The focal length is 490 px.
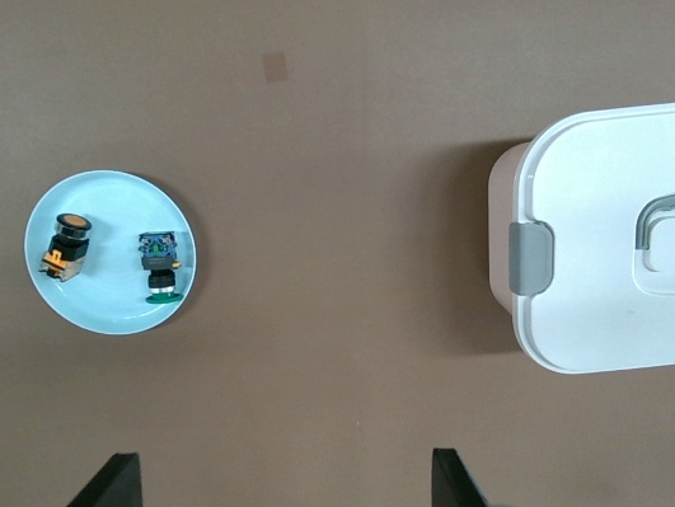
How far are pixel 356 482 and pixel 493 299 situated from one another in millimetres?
295

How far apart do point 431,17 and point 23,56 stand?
1.404 ft

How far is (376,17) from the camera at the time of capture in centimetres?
52.8

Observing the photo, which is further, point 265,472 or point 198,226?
point 265,472

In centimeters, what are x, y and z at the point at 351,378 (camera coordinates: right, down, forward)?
(1.7, 15.4, 60.2)

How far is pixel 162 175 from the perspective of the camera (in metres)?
0.538

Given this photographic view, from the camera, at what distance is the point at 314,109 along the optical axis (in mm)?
540

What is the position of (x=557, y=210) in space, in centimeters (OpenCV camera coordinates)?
(18.6, -3.6, 42.4)

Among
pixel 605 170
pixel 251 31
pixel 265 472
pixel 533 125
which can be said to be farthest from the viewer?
pixel 265 472

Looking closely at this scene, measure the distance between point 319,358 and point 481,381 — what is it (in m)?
0.206

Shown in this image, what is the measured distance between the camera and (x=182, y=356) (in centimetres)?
57.9

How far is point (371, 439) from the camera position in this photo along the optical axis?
0.620m

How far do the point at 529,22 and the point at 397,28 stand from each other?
14.4 cm

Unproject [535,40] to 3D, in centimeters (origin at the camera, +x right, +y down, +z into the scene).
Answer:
(21.4, -23.1, 54.7)

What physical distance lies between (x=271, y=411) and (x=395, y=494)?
20.5cm

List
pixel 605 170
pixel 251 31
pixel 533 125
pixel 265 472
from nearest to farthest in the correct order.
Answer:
1. pixel 605 170
2. pixel 251 31
3. pixel 533 125
4. pixel 265 472

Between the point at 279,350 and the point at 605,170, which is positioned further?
the point at 279,350

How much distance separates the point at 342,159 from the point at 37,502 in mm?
575

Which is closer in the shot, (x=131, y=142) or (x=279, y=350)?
(x=131, y=142)

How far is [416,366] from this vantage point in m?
0.607

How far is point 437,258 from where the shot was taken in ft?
1.913

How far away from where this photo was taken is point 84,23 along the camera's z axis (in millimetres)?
503

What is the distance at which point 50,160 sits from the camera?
525mm
